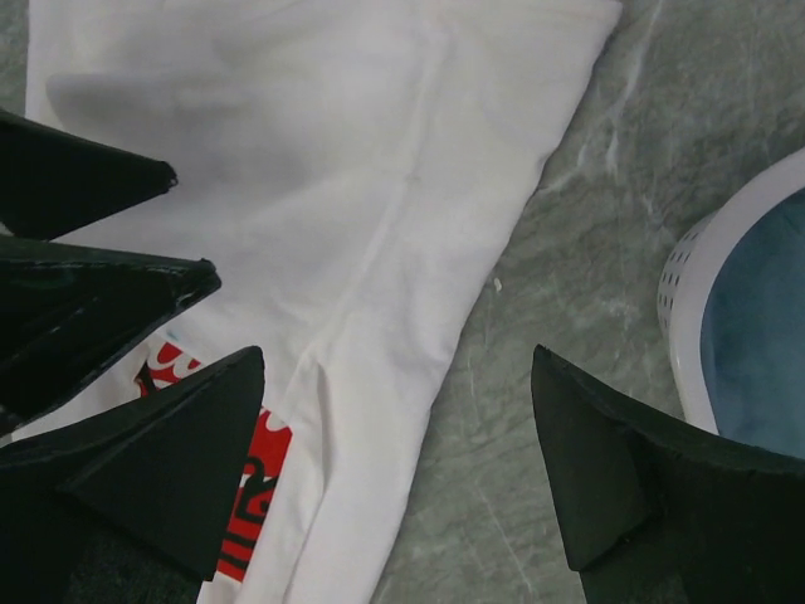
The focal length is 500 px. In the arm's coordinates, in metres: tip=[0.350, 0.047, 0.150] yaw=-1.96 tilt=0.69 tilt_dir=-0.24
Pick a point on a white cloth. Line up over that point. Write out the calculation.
White cloth: at (359, 145)
Spot straight below the gripper: (434, 285)
Error right in the picture: about -0.043 m
Error up in the picture: about 0.078 m
Picture right, in the arm's axes = (cos(yaw), sin(yaw)) = (cos(-1.96), sin(-1.96)) = (-0.379, -0.925)
Picture up, in the arm's axes = (-sin(yaw), cos(yaw)) = (0.925, -0.379)
Move = error right * picture right + error up * picture up = -0.043 * (-0.379, -0.925) + 0.078 * (0.925, -0.379) = (0.088, 0.010) m
Target = tip + move = (0.350, 0.047) + (0.088, 0.010) = (0.438, 0.057) m
Distance to move = sqrt(0.088^2 + 0.010^2) = 0.089 m
Lined up before moving (within 0.02 m)? 0.089 >= 0.02, so no
